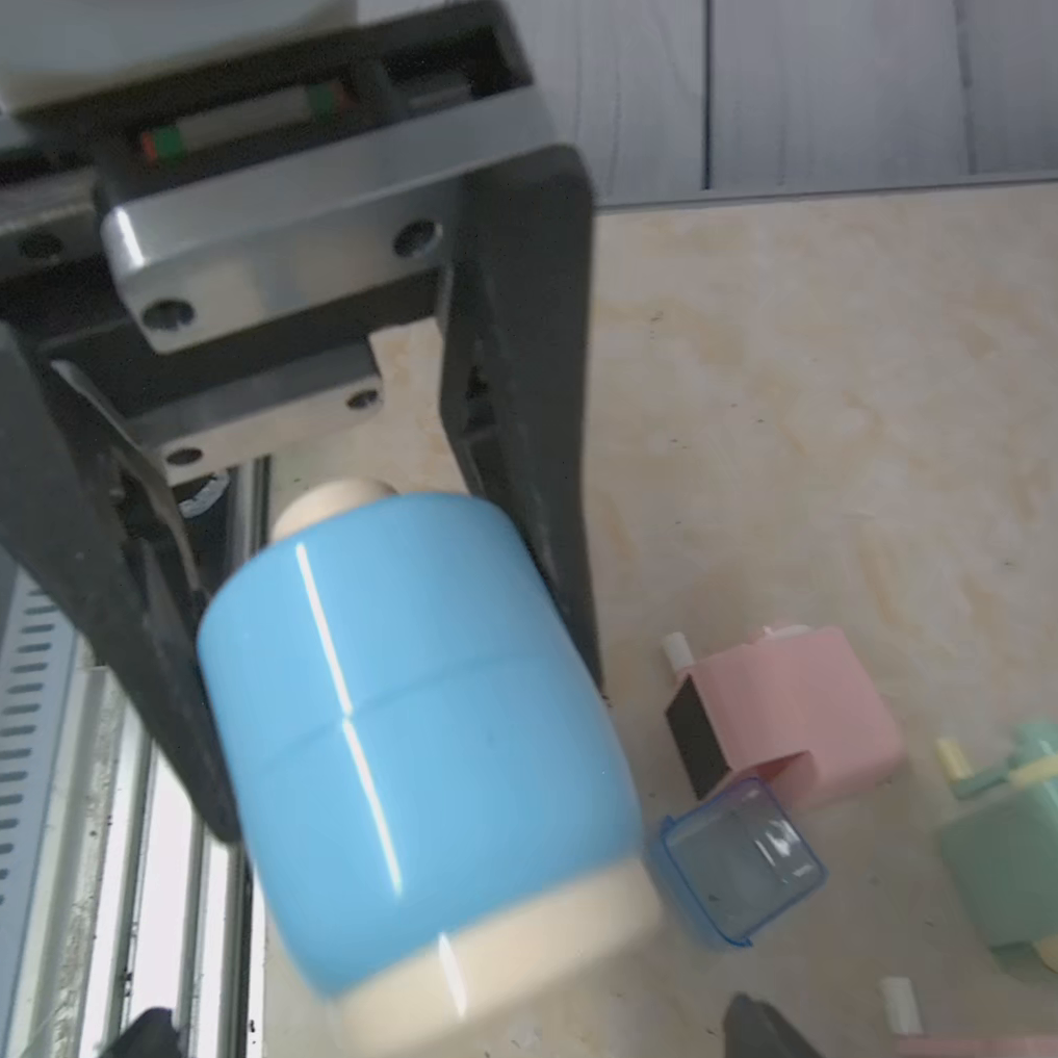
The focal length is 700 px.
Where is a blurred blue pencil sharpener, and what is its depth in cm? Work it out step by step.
Location: (406, 738)
Endpoints: (317, 491), (511, 1004)
Span in the image = sqrt((511 - 317)^2 + (1004 - 491)^2) = 548 px
Physical span ≈ 7.6 cm
Depth = focal length * physical span / span in the image = 700 * 7.6 / 548 = 9.7 cm
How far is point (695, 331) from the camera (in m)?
0.466
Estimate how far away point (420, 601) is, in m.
0.100
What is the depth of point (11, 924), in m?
0.306
